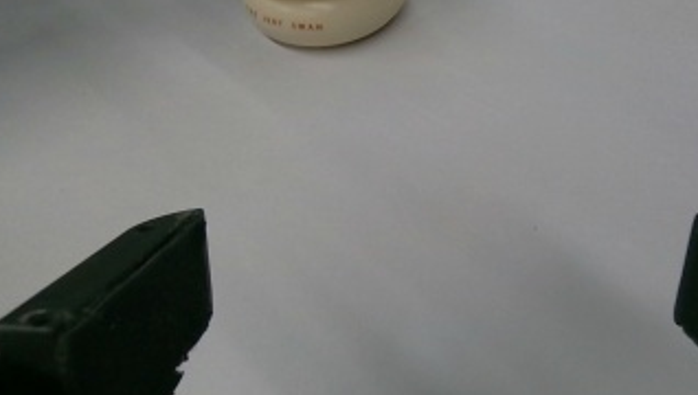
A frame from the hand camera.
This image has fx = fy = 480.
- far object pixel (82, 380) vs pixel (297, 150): Pixel (297, 150)
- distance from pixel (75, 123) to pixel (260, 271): 15.1 centimetres
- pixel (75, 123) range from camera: 27.6 centimetres
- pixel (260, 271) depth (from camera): 20.4 centimetres
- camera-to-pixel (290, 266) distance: 20.4 centimetres
